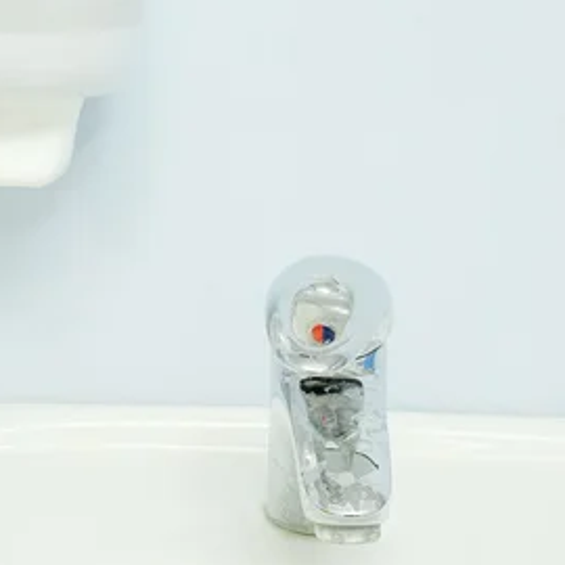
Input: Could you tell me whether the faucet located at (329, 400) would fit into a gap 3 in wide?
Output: yes
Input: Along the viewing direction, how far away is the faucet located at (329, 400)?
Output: 34.5 in
